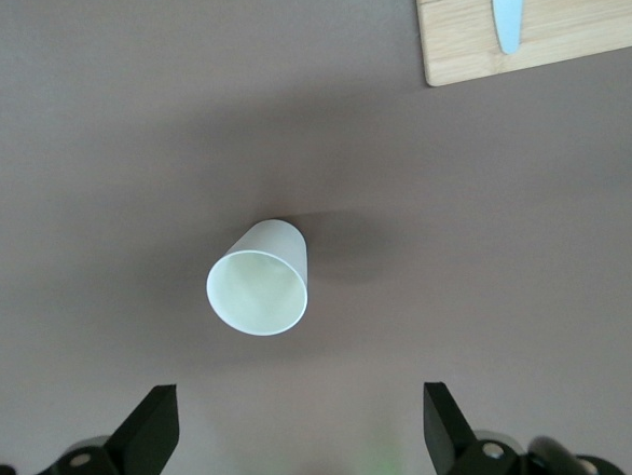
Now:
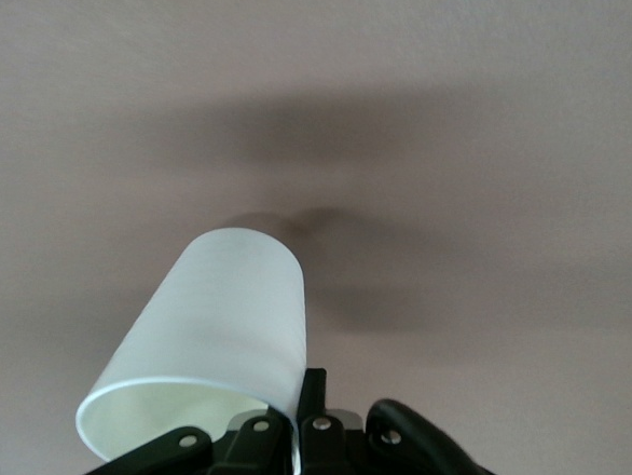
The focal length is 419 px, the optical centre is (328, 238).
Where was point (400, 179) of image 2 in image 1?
[303, 206]
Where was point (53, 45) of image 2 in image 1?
[111, 157]
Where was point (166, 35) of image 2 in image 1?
[173, 147]
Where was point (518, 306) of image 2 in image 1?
[376, 264]
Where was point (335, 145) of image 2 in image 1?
[267, 193]
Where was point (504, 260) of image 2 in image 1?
[363, 241]
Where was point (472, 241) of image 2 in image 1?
[346, 233]
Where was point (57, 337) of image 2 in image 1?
[117, 321]
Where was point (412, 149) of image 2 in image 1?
[306, 191]
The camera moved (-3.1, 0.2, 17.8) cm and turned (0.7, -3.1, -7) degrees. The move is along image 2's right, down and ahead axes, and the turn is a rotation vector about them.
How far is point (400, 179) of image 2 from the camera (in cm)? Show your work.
In image 1: (303, 206)
Lens distortion: small
Corrected for the turn = (303, 206) rotated by (-0.7, 3.1, 7) degrees = (329, 210)
Disparity in x = 329 - 400 = -71 px
Pixels from centre = 329 - 328 = 1 px
Depth = (focal length × move right - pixels from centre × move ahead) / disparity = (419 × (-3.1) - 1 × 17.8) / (-71) = (-1298.9 - 17.8) / (-71) = -1316.7 / (-71) = 18.5 cm
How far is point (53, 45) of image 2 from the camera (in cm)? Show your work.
In image 1: (111, 157)
Lens distortion: small
Corrected for the turn = (111, 157) rotated by (-0.7, 3.1, 7) degrees = (150, 141)
Disparity in x = 150 - 53 = 97 px
Pixels from centre = 150 - 328 = -178 px
Depth = (focal length × move right - pixels from centre × move ahead) / disparity = (419 × (-3.1) - (-178) × 17.8) / 97 = (-1298.9 - (-3168.4)) / 97 = 1869.5 / 97 = 19.3 cm
